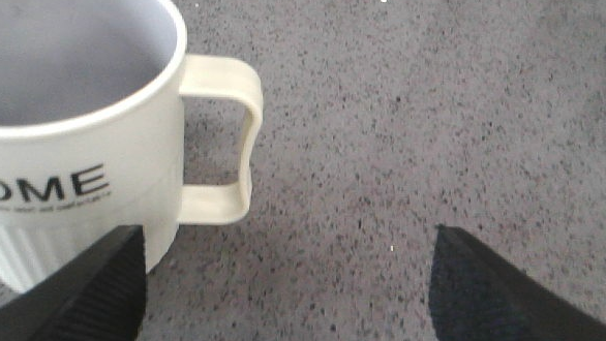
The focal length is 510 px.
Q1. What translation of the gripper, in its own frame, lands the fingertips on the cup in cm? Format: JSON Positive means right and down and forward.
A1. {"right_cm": -8.7, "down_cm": -2.4, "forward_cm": 10.2}

